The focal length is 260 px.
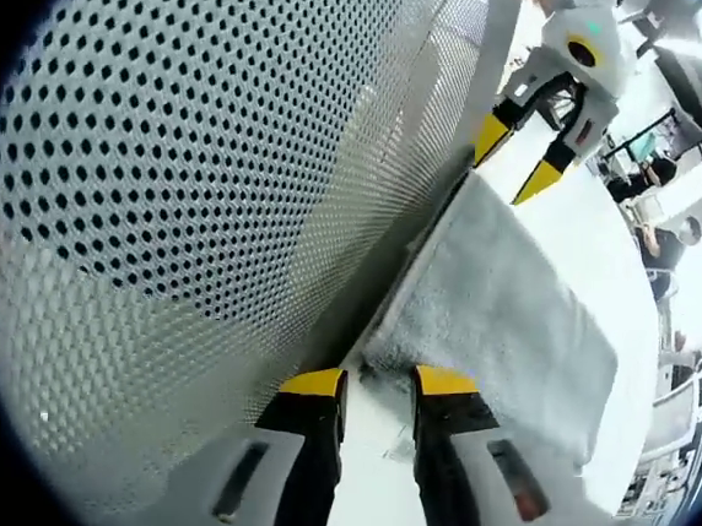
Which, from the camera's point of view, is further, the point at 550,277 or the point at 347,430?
the point at 550,277

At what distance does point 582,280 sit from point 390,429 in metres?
0.310

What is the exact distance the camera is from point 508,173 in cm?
24.8

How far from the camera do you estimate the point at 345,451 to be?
11.7 centimetres

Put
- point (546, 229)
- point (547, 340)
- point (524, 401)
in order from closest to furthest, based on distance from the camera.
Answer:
point (524, 401) < point (547, 340) < point (546, 229)

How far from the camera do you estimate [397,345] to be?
5.01 inches

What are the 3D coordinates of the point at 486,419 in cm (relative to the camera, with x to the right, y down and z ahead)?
(4.1, 5.0, 6.3)

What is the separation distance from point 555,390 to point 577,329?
0.088m

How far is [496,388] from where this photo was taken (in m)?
0.142

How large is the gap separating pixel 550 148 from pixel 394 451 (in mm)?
243

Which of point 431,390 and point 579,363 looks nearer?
point 431,390

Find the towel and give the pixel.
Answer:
[505, 298]

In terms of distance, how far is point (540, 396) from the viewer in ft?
0.499

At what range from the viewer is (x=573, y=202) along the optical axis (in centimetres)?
30.4

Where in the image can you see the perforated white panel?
(185, 151)

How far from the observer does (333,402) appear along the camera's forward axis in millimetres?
82

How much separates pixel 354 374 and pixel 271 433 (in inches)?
2.95

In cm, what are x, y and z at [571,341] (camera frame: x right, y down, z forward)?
(22.8, 8.6, 18.9)

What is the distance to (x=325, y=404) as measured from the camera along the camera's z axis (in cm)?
8.2
